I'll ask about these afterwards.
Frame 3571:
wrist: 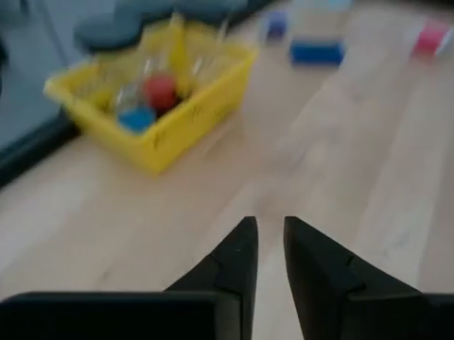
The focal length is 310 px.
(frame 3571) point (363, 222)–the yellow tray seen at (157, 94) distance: 21.2 cm
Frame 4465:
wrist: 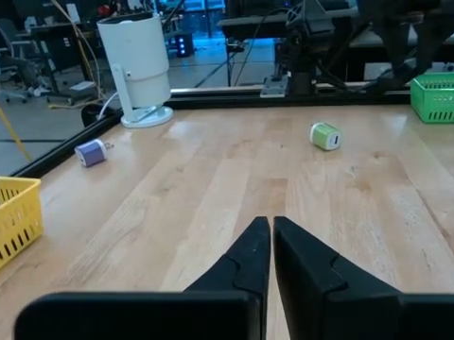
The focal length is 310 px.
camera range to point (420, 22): 39.8 cm
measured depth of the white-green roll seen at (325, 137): 41.6 cm
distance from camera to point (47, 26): 358.2 cm
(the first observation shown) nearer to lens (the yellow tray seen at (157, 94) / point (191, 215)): Point (191, 215)
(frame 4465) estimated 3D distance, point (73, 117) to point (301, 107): 338.0 cm
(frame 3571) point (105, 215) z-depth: 23.4 cm
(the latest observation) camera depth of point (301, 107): 60.1 cm
